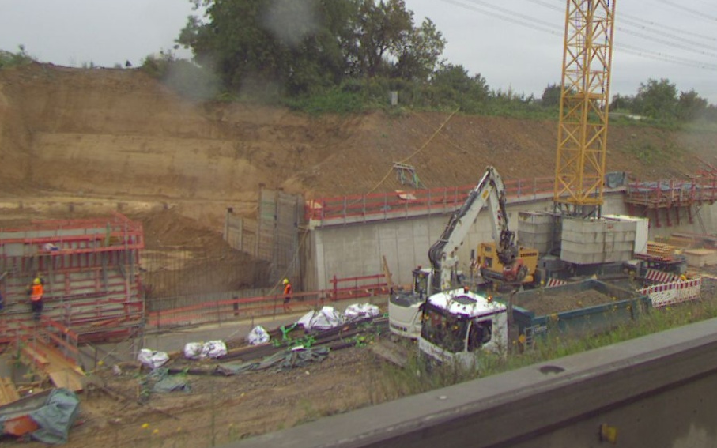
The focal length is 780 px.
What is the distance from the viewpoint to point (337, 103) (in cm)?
6125

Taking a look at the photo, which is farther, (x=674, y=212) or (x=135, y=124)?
(x=674, y=212)

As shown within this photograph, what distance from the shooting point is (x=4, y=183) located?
52.7 meters

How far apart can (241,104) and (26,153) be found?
1623cm

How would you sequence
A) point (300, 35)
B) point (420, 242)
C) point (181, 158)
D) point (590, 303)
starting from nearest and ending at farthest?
point (590, 303) → point (420, 242) → point (181, 158) → point (300, 35)

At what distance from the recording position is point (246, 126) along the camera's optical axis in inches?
2396

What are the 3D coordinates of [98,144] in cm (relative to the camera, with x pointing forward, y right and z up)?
(5843, -1939, 572)

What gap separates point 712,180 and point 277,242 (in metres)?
43.3

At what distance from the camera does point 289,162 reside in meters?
57.8

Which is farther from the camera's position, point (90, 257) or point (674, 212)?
point (674, 212)

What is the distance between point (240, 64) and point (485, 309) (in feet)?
156

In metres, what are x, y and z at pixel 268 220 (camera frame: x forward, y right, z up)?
(46.15, -5.26, 0.22)

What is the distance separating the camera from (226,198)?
55.5 m

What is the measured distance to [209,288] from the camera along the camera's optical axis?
44.2 meters

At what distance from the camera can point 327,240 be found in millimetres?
42345

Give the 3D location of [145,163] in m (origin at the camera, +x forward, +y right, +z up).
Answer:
(57.36, -15.53, 4.29)

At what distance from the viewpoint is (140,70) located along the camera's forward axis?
207 ft

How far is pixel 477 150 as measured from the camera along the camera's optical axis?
59.1 m

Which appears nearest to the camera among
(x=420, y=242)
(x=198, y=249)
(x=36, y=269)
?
(x=36, y=269)

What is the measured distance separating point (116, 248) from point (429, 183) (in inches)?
910

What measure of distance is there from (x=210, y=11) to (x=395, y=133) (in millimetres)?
25418

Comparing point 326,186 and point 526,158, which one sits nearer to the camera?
point 326,186

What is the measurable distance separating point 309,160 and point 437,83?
621 inches
